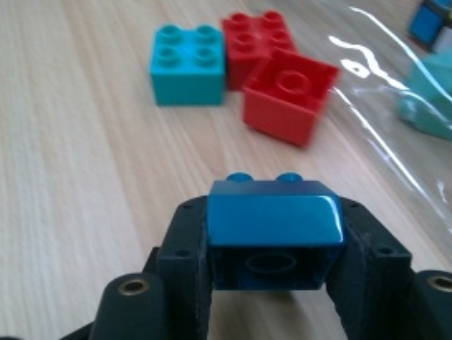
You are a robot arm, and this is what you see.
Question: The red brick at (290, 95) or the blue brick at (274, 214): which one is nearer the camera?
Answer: The blue brick, I think.

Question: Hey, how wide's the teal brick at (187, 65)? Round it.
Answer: I'd estimate 0.03m.

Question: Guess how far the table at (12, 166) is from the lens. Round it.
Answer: About 0.15m.

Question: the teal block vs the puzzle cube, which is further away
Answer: The farther one is the puzzle cube.

